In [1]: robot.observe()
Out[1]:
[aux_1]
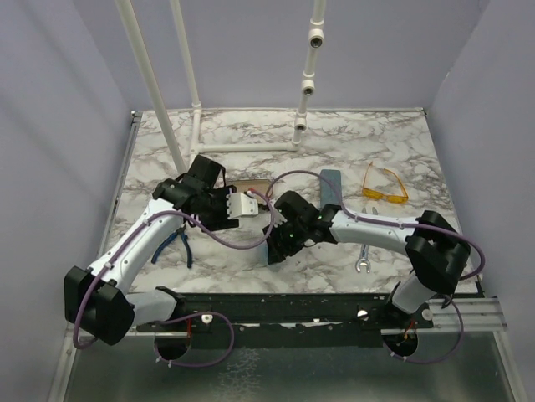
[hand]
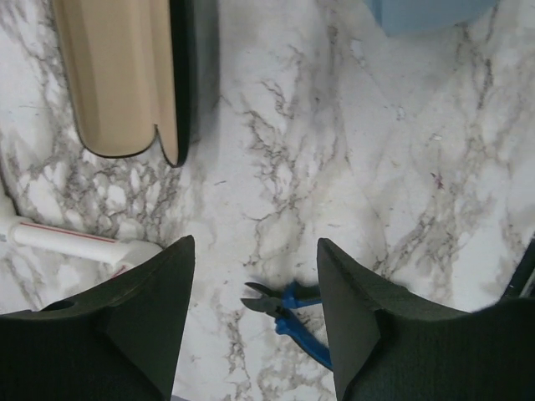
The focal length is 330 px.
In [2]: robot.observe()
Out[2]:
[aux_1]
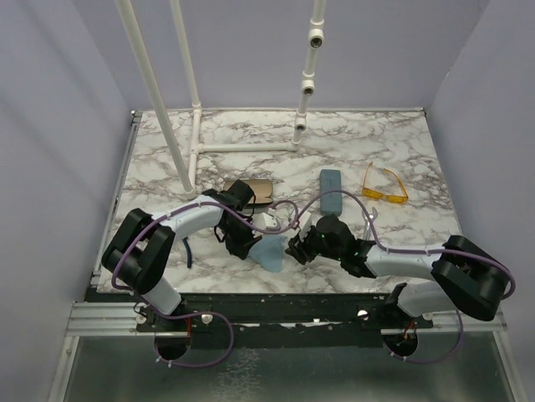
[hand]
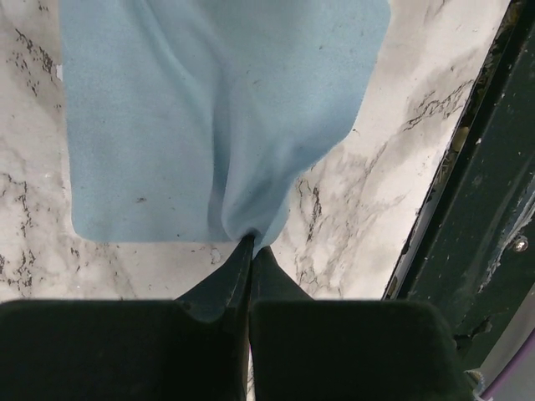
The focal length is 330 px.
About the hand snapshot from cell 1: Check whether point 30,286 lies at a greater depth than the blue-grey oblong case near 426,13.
Yes.
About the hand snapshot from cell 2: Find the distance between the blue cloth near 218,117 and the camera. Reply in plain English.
That's 131 millimeters.
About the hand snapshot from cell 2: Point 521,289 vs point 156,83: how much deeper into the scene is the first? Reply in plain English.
Around 141 millimeters, I think.
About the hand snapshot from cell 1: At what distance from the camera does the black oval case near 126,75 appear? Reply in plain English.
That's 261 millimeters.
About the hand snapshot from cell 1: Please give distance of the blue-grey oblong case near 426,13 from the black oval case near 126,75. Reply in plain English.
~222 millimeters
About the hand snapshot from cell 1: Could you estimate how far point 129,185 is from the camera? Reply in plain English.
Estimated at 318 millimeters.
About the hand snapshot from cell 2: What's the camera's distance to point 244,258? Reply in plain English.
That's 114 millimeters.
